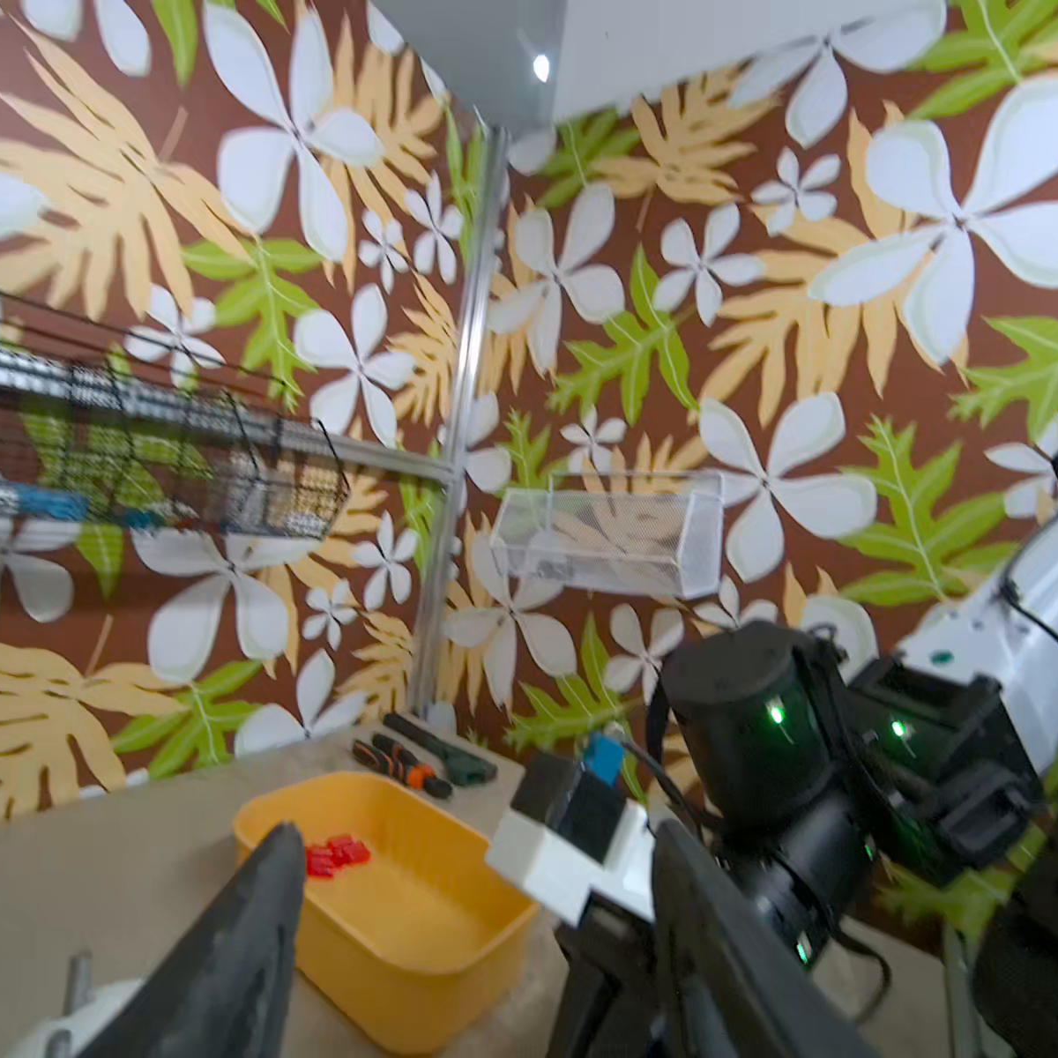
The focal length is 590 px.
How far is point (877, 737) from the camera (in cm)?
28.6
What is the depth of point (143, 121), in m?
0.594
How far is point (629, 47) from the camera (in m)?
0.890
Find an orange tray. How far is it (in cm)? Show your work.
Pixel: (414, 927)
Edges: (295, 785), (482, 1012)
Apparent size = √((482 - 295)² + (1012 - 785)²) = 294 px
Actual size ≈ 24.5 cm
Depth = focal length × actual size / apparent size = 590 × 24.5 / 294 = 49.2 cm
